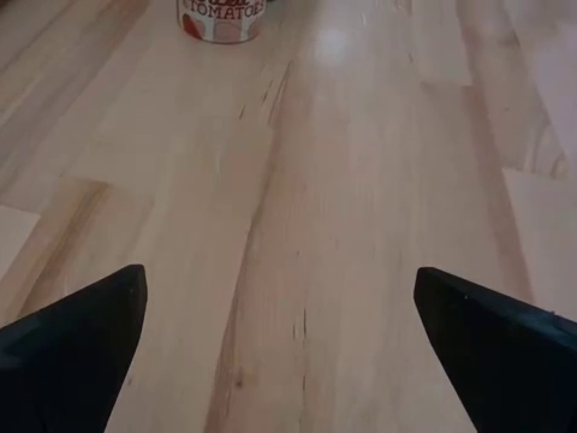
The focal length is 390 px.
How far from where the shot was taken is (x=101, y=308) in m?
0.07

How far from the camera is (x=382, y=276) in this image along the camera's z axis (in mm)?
187

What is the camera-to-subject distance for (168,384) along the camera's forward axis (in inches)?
5.53

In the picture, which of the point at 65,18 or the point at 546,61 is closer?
the point at 65,18

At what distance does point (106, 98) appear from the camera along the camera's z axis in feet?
0.72

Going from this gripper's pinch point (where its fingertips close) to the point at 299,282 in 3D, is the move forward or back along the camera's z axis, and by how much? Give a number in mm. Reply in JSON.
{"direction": "forward", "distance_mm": 67}

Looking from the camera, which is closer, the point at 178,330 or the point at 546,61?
the point at 178,330

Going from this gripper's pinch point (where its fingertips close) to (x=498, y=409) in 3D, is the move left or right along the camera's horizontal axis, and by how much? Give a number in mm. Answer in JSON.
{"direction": "right", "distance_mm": 42}

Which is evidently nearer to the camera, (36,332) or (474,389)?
(36,332)

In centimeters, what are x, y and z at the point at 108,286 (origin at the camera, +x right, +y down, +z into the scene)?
(-4.1, 1.6, 8.4)

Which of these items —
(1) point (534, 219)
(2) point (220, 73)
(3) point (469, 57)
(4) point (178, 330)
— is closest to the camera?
(4) point (178, 330)

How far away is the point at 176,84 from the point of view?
236 mm

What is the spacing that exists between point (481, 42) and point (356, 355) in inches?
11.81

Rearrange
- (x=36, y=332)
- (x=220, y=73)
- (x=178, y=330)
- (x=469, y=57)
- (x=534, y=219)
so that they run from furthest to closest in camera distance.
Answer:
(x=469, y=57), (x=220, y=73), (x=534, y=219), (x=178, y=330), (x=36, y=332)

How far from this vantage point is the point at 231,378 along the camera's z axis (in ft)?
0.48

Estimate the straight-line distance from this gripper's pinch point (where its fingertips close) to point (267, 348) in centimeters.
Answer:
5.8

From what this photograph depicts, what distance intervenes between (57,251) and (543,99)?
0.34m

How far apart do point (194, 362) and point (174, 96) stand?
0.513ft

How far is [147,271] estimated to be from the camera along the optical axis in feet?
0.54

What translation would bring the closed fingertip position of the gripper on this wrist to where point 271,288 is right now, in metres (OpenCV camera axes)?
(-0.008, 0.011, 0.062)

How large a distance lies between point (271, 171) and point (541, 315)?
5.89 inches

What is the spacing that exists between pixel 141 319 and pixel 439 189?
184 millimetres

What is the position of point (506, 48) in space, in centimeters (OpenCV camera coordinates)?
(18.2, -14.0, 34.2)

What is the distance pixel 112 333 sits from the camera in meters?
0.08

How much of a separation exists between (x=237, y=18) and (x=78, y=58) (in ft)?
0.35

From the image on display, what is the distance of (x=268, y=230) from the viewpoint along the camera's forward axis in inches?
7.45

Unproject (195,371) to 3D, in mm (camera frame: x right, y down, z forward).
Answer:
(-36, 59, 145)
